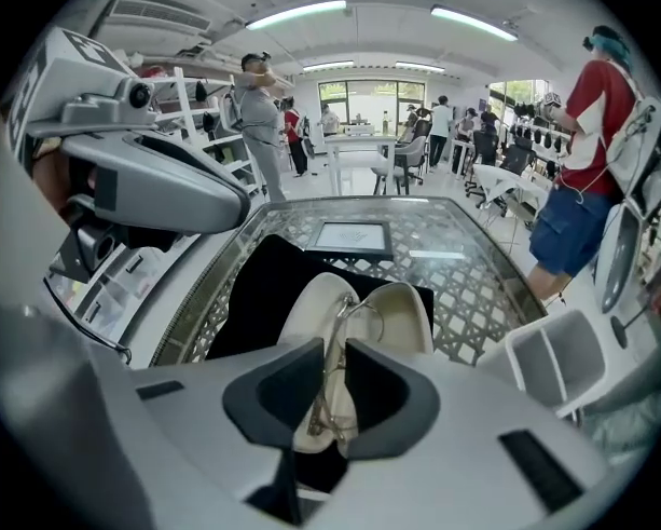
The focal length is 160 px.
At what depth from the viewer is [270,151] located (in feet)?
4.084

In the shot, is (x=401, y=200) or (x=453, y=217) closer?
(x=453, y=217)

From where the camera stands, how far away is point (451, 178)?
2581 millimetres

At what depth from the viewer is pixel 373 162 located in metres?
1.238

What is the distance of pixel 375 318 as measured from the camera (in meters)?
0.172

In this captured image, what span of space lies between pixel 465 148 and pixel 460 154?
0.439m

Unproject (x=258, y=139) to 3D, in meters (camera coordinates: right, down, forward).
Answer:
(-0.650, -1.105, 1.153)

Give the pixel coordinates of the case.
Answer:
(400, 311)

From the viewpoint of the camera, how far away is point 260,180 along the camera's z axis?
98.36 inches

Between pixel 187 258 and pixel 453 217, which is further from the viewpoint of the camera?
pixel 187 258

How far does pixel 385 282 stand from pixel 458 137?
14.607ft

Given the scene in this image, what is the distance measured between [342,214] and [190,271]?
1.642m

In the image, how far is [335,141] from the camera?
3.585ft

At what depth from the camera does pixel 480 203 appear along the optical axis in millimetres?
1661

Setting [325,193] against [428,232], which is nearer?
[428,232]

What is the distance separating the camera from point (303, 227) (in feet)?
1.270

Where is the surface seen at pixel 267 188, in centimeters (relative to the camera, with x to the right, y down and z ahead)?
(-63.5, -76.8, 148.4)

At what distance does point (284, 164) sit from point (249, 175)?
1512 millimetres
